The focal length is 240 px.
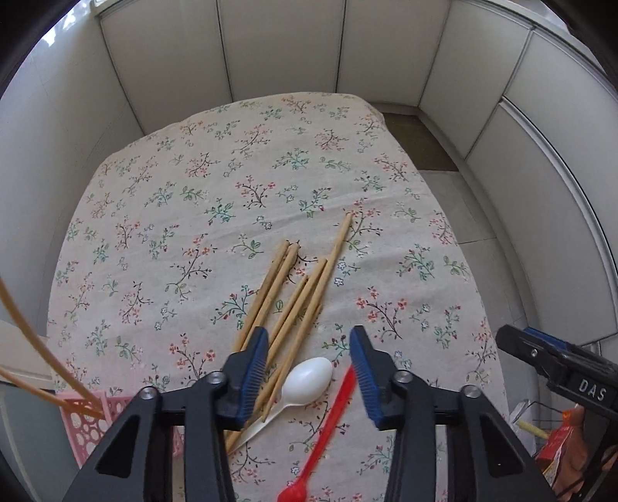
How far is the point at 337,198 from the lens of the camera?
286 millimetres

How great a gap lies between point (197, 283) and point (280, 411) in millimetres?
157

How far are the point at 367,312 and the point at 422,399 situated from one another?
170 mm

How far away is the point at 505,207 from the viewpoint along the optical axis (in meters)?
0.553

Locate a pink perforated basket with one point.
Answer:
(90, 416)

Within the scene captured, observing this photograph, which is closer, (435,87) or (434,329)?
(434,329)

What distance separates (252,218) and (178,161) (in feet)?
0.596

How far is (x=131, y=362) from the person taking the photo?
19.7 centimetres

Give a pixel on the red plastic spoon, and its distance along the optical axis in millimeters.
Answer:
(328, 421), 191 millimeters

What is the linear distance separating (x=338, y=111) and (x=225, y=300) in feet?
1.211

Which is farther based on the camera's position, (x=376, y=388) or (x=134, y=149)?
(x=134, y=149)

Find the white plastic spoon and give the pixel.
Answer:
(309, 380)

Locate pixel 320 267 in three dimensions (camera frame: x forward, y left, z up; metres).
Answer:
(0.243, -0.010, 0.004)

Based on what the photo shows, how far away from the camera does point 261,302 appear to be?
22.9cm

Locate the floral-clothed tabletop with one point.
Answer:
(192, 216)

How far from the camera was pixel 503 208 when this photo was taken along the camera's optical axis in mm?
566

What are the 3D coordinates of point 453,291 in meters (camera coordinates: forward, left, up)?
(0.241, -0.166, -0.023)

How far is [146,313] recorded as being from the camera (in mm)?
220

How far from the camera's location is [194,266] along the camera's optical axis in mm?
247

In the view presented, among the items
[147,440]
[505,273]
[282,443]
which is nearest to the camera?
[147,440]

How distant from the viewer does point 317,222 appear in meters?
0.273
